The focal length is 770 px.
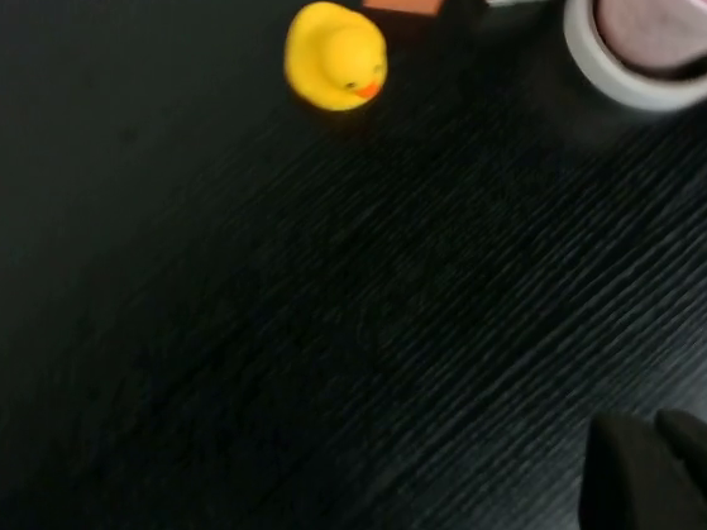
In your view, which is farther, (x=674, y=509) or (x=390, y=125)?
(x=390, y=125)

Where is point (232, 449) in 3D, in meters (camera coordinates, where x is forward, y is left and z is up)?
(0.350, 0.055, -0.084)

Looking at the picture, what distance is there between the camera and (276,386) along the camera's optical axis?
14.03 inches

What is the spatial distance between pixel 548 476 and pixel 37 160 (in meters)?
0.282

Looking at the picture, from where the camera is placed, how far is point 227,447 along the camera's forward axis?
1.150ft

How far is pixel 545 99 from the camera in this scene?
0.391m

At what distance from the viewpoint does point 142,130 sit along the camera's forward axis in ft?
1.232

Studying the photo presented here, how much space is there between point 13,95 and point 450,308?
0.768ft

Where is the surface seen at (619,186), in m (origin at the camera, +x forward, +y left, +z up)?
(0.384, -0.132, 0.039)

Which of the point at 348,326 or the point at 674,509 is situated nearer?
the point at 674,509

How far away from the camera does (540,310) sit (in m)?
0.370

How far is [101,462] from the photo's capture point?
0.347m

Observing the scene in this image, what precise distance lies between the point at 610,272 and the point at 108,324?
0.240 m

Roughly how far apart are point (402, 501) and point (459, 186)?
152 millimetres

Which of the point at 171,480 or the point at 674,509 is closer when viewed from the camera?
the point at 674,509

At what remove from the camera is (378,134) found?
15.03 inches

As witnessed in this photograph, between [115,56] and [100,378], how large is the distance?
15.7 centimetres

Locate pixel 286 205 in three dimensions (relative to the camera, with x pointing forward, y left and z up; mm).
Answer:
(373, 32, 29)

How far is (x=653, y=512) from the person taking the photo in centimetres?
8.4

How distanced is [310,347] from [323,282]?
0.031m

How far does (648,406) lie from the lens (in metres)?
0.365
